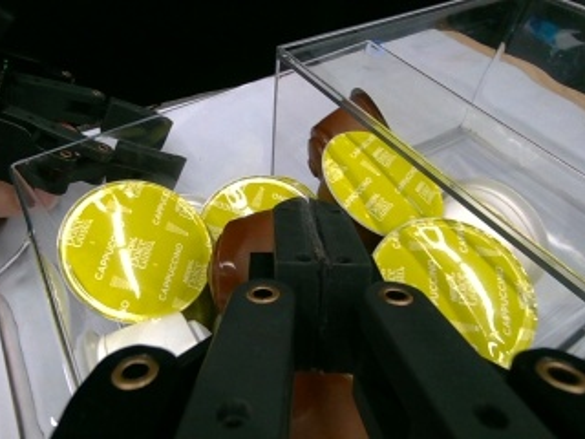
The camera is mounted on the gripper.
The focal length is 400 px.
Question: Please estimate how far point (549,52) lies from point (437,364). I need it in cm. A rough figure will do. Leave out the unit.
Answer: 28

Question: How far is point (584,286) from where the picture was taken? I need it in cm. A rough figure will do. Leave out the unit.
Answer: 10

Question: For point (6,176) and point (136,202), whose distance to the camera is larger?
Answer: point (6,176)

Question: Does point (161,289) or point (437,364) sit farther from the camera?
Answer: point (161,289)

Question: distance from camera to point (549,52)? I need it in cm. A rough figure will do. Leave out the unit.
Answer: 26

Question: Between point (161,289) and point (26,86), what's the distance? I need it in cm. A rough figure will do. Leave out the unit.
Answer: 14

